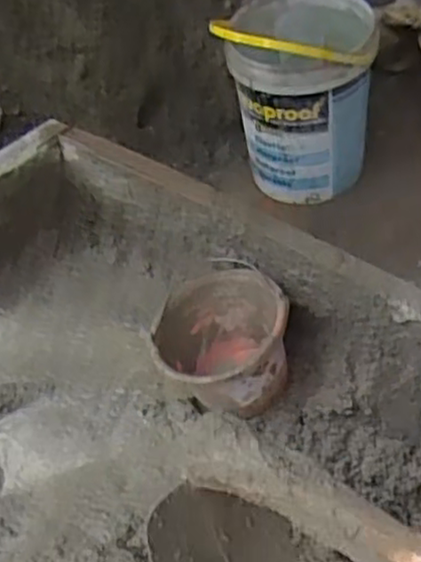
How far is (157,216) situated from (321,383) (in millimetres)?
469

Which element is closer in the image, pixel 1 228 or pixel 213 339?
pixel 213 339

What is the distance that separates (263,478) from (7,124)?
127.6 cm

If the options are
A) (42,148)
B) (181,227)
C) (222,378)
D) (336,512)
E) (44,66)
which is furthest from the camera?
(44,66)

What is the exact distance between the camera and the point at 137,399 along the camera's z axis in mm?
1252

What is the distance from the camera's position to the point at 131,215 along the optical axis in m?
1.451

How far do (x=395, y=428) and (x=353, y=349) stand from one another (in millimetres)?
142

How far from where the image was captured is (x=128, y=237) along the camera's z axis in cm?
148.4

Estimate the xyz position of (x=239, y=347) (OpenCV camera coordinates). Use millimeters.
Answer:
(52, 120, 1274)

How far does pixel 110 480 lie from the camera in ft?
3.762

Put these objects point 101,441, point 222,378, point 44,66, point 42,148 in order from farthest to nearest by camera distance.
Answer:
1. point 44,66
2. point 42,148
3. point 101,441
4. point 222,378

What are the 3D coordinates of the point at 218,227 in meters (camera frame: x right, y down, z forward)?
(0.015, -0.093, 1.261)

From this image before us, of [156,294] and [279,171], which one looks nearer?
[156,294]

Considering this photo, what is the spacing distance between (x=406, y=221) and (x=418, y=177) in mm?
146

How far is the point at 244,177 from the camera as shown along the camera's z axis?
1.784 meters

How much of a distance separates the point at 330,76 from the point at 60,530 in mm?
951

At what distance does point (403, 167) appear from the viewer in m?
1.656

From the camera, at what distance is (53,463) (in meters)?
1.192

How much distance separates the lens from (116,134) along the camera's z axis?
6.027 feet

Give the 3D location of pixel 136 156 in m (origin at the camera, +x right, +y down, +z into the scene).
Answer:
(-0.139, -0.232, 1.366)

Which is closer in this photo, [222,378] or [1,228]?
[222,378]

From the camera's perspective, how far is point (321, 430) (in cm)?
111.1

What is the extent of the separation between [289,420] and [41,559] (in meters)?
0.440
